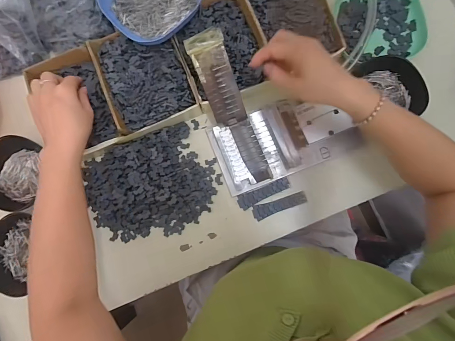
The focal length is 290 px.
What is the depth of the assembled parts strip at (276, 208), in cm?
45.8
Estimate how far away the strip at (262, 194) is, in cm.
45.9
